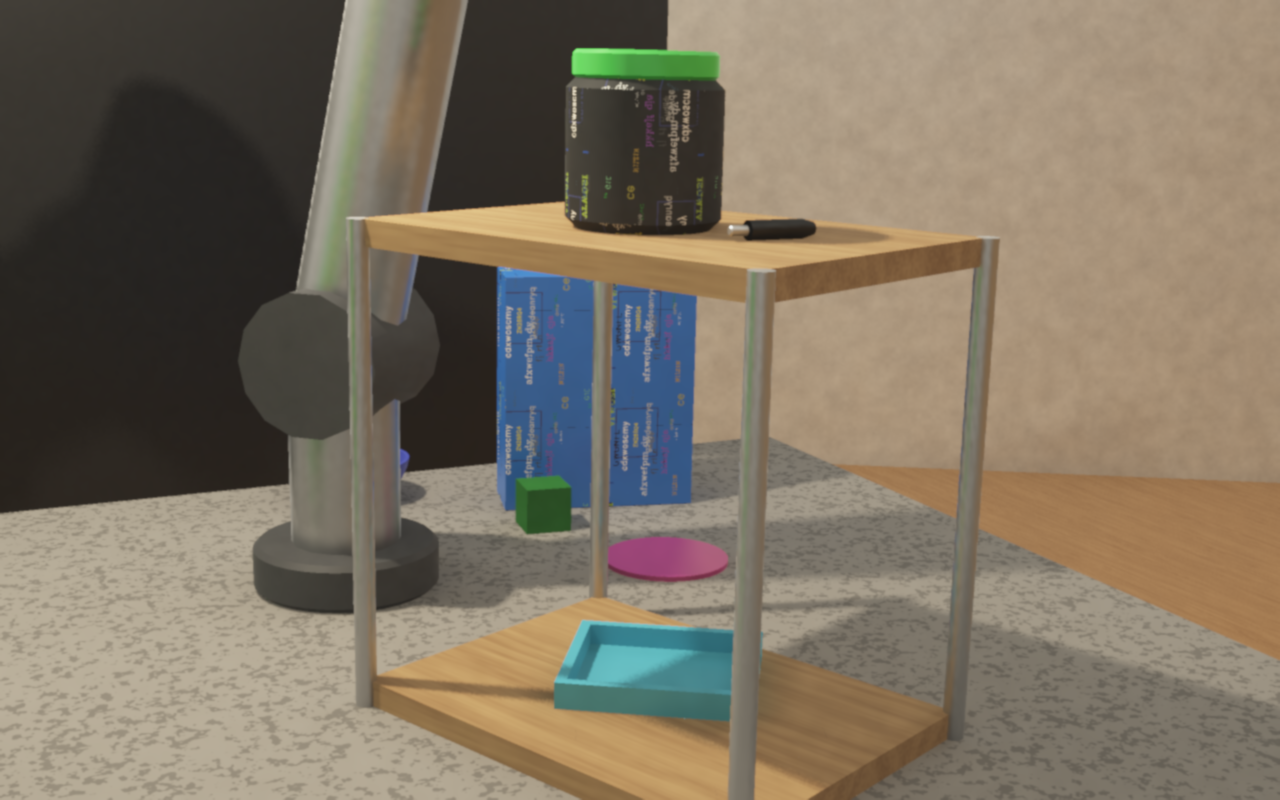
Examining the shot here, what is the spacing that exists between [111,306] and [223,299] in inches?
4.45

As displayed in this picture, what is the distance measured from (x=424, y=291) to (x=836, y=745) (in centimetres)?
97.9

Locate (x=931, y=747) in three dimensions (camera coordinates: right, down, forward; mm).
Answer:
(168, 201, 876)

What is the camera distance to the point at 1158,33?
431.2 centimetres

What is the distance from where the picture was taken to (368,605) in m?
0.90

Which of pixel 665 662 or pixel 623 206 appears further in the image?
pixel 665 662

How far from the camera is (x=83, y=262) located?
153.5cm

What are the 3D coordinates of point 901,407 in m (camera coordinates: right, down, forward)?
(0.794, 0.023, 4.605)

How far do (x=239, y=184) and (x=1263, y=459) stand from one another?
3764 millimetres

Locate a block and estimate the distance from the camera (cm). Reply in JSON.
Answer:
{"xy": [543, 504], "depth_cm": 125.4}

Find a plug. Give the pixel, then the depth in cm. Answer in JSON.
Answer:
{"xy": [773, 229], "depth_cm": 78.7}

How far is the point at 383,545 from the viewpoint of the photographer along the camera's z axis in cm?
109.9

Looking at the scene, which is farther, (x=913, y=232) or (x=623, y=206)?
(x=913, y=232)

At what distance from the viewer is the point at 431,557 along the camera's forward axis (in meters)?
1.11

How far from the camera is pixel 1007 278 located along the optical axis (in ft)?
14.75

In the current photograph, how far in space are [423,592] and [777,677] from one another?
0.30 metres

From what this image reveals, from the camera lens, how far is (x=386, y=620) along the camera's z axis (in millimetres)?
1057

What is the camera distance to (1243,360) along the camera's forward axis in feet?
14.73

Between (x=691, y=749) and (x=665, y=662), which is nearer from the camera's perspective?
(x=691, y=749)
